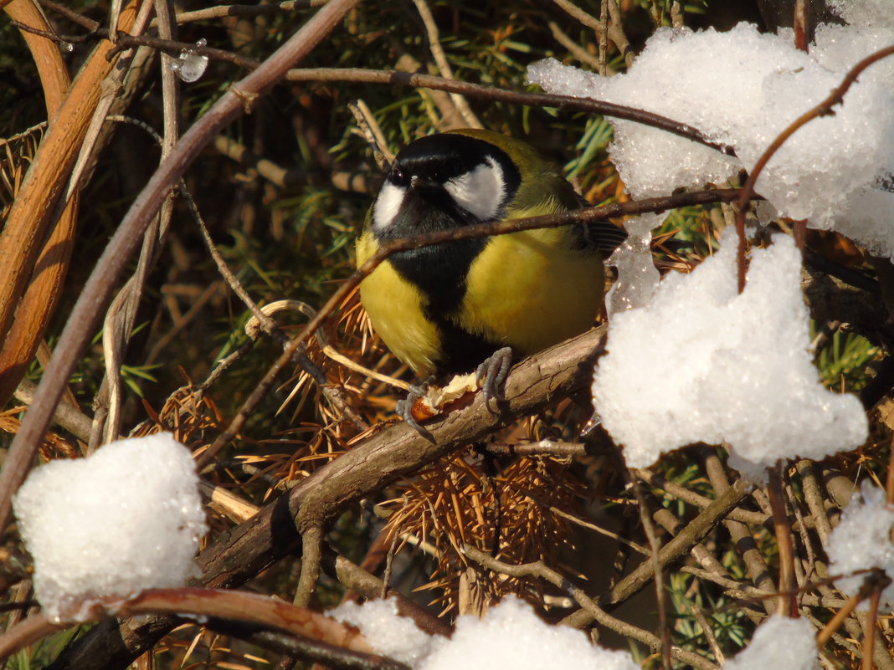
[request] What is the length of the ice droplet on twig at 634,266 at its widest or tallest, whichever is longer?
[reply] 2.4 centimeters
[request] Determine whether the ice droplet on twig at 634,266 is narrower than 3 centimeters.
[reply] Yes
